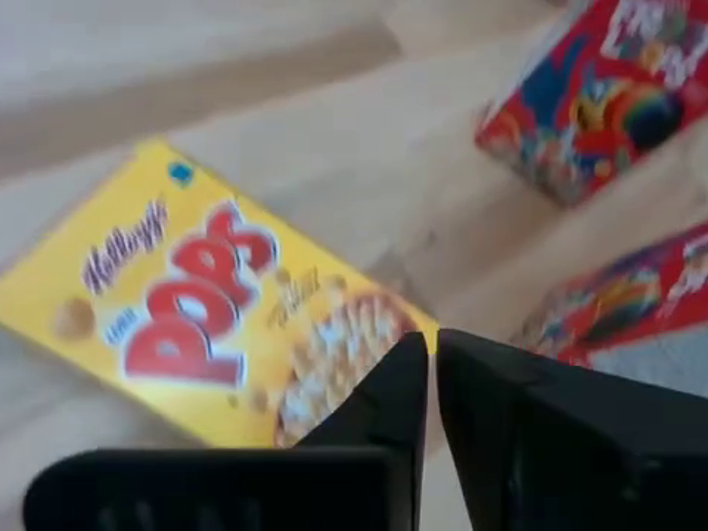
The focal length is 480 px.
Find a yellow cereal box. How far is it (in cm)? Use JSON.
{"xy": [171, 289], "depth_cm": 14.3}
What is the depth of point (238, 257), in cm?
15.5
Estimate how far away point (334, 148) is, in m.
0.240
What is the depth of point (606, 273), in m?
0.222
